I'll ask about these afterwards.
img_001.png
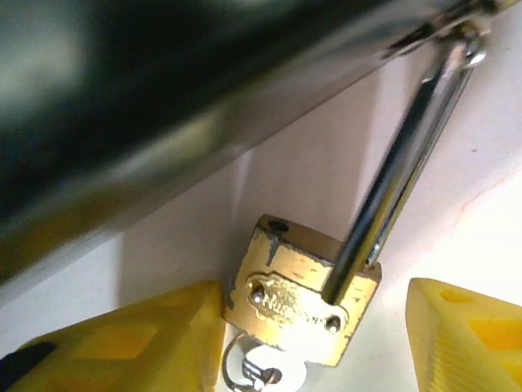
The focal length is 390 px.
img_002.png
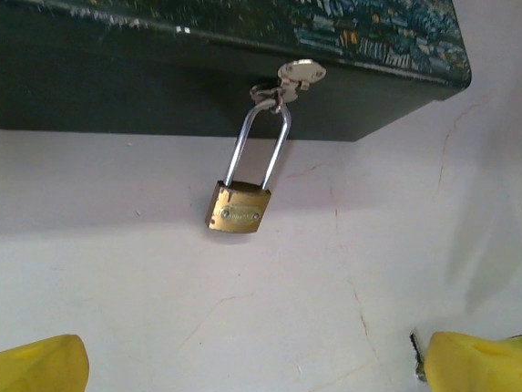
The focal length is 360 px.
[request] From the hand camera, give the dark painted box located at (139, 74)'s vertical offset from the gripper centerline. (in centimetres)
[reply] up by 6.3
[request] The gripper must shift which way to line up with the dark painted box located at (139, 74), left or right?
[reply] left
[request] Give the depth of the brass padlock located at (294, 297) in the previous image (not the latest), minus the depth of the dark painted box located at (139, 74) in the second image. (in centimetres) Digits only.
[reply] -5.1
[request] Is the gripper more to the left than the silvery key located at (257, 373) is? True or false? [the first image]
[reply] False.
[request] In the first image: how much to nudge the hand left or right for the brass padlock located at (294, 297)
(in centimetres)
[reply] left by 0.5
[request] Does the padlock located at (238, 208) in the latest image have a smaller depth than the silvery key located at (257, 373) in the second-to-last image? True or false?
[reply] False.
